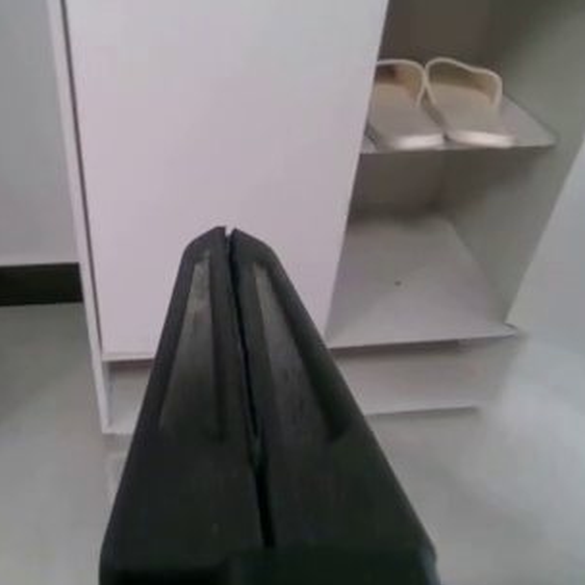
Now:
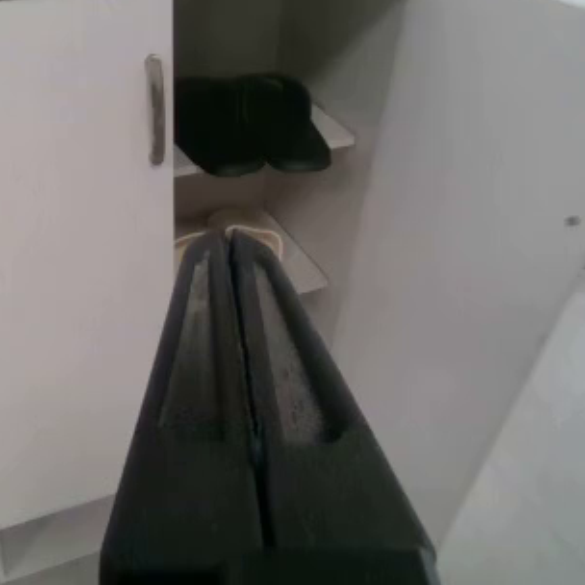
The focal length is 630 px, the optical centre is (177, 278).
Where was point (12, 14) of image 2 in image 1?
out of view
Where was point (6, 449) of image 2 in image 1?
[149, 257]
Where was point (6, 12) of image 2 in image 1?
out of view
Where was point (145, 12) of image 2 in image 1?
out of view
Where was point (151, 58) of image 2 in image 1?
out of view
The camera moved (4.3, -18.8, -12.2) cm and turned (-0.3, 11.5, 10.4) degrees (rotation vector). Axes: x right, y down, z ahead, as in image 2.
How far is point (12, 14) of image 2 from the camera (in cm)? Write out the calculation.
Match in image 1: out of view, so can't triangulate
Depth by eye ≈ 42.0 cm
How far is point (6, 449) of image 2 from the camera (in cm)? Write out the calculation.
Match in image 1: (149, 257)
Lens distortion: small
Without the rotation = (149, 257) rotated by (0.3, -11.5, -10.4) degrees = (16, 270)
Parallax in y = 270 - 449 = -179 px
Pixels from centre = 270 - 278 = -8 px
Depth = (focal length * move down - pixels from centre * move ahead) / parallax = (630 * (-18.8) - (-8) * (-12.2)) / (-179) = (-11844 - 97.6) / (-179) = -11941.6 / (-179) = 66.7 cm
